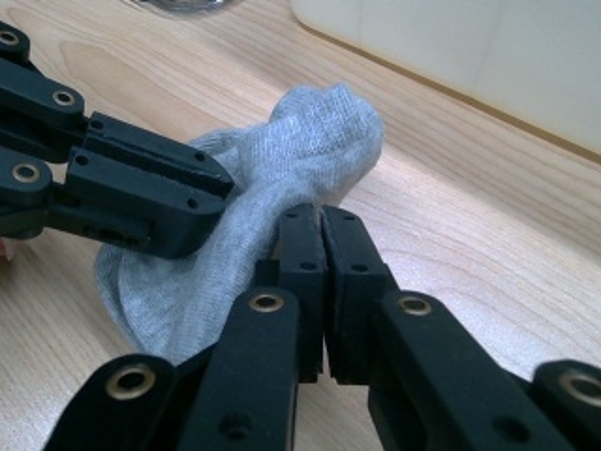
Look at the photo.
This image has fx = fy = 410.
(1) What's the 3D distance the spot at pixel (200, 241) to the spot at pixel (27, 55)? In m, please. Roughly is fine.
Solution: I get 0.07 meters.
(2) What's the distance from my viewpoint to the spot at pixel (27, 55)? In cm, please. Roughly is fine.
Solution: Approximately 11 centimeters.
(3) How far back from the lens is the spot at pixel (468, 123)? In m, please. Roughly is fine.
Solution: Around 0.17 meters.
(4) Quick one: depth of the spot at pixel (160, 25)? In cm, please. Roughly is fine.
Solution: The depth is 22 centimeters.
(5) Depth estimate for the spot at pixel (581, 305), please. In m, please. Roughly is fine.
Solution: It's 0.13 meters away.
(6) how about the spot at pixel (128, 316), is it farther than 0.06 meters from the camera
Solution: yep
